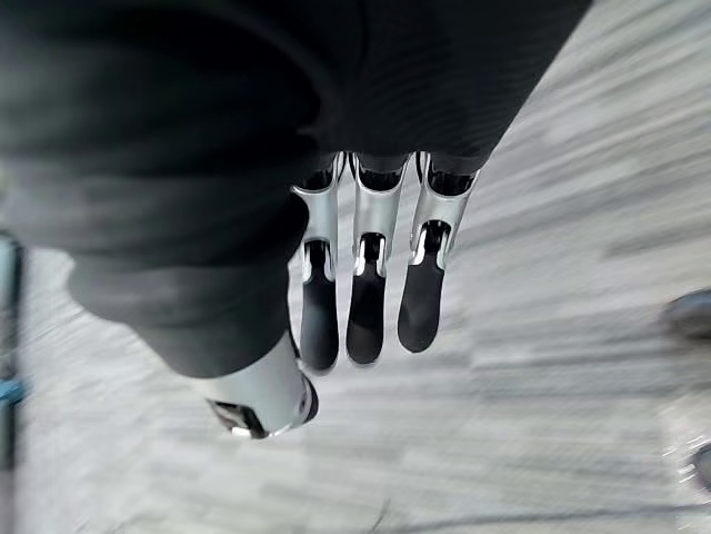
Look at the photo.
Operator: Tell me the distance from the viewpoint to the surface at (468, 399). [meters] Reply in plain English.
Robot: Roughly 0.640 m from the viewpoint.
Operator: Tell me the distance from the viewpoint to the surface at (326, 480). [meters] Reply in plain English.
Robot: Roughly 0.889 m from the viewpoint.
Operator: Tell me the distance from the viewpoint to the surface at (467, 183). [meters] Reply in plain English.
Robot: Roughly 0.113 m from the viewpoint.
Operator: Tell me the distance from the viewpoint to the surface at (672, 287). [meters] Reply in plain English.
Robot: Roughly 0.456 m from the viewpoint.
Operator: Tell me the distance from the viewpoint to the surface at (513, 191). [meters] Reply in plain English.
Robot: Roughly 0.583 m from the viewpoint.
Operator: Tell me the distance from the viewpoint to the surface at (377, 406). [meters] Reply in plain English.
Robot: Roughly 0.778 m from the viewpoint.
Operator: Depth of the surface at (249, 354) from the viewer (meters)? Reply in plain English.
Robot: Its depth is about 0.067 m.
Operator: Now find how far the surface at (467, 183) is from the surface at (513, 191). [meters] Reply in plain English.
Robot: About 0.547 m apart.
